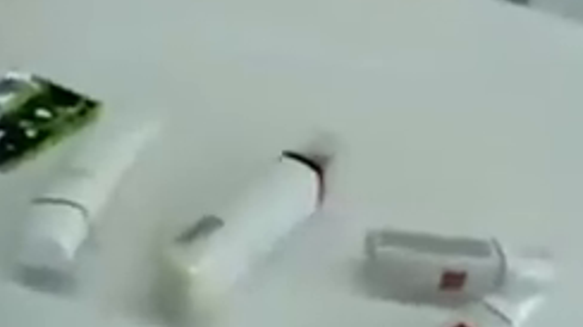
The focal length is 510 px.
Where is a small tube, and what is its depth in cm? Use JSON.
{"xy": [228, 242], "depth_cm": 26.1}
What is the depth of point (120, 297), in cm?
25.9
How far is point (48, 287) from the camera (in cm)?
25.1
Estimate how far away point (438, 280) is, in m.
0.29
